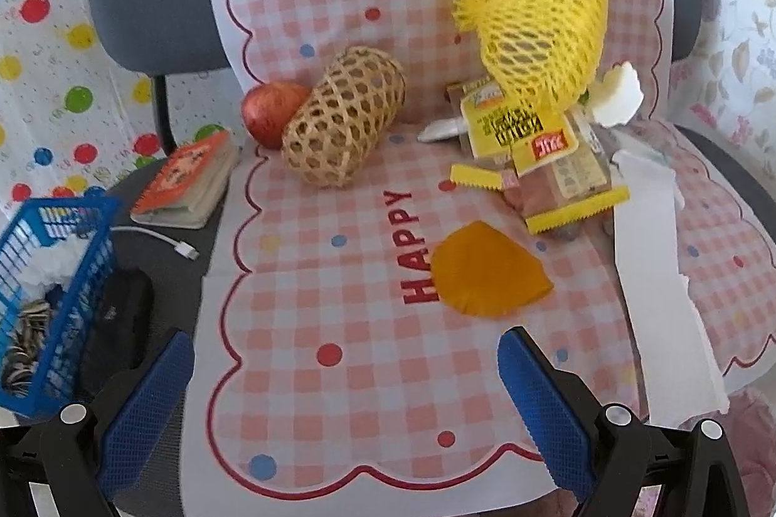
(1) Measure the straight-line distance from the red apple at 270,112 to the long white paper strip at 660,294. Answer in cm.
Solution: About 37.6 cm
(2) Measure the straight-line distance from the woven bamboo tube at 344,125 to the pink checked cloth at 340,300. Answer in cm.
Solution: About 13.4 cm
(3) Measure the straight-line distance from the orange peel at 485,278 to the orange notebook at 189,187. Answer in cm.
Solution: About 24.0 cm
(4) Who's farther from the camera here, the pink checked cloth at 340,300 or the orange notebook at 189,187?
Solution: The orange notebook
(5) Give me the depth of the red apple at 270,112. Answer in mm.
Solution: About 360 mm
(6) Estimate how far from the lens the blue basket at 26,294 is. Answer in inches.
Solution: About 8.6 in
